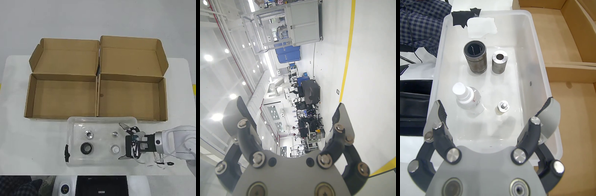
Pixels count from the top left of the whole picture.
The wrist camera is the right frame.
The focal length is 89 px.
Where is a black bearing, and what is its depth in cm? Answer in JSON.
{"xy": [475, 56], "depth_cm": 19.3}
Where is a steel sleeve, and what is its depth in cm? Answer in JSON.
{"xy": [499, 62], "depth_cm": 20.9}
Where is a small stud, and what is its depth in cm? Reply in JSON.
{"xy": [502, 108], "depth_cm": 18.7}
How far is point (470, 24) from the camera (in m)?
0.21
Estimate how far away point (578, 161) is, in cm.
18.7
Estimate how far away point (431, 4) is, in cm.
44.1
